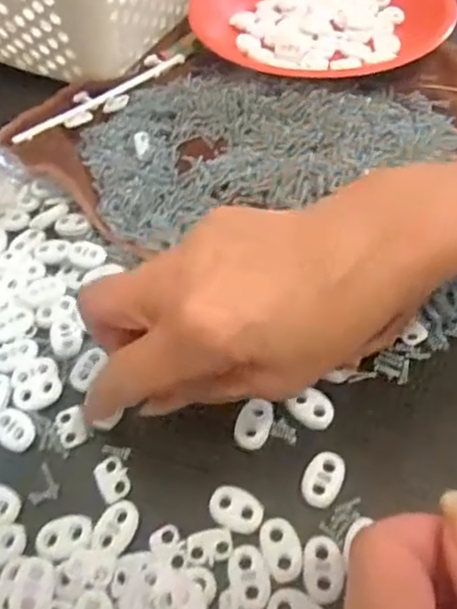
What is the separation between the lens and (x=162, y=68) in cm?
45.0

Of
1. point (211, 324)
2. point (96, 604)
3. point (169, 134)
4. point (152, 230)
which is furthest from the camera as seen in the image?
point (169, 134)

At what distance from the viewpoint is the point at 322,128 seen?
39.4 centimetres

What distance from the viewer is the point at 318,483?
0.281m

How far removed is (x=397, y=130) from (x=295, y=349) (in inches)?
8.44

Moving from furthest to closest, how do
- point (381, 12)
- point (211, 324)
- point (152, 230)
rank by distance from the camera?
point (381, 12) → point (152, 230) → point (211, 324)

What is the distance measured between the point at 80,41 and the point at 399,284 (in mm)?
308

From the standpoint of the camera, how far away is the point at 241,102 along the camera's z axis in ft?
1.359

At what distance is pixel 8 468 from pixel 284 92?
0.899 feet

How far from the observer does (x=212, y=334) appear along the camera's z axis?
23.5cm

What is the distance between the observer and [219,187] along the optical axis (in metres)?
0.380

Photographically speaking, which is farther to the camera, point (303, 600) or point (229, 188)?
point (229, 188)

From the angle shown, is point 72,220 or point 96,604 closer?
point 96,604

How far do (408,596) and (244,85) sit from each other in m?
0.321

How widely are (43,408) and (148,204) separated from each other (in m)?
0.130

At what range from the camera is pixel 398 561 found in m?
0.200

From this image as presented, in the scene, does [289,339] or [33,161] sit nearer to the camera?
[289,339]

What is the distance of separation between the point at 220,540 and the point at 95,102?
0.973ft

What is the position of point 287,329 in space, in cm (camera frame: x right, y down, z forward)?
(2.2, 0.8, 23.6)

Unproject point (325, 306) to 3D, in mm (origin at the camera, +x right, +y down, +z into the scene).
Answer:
(36, 0, 236)

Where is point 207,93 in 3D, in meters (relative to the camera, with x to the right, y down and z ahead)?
(-0.015, -0.148, 0.425)

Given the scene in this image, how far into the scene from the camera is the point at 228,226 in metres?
0.258

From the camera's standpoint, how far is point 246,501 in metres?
0.279
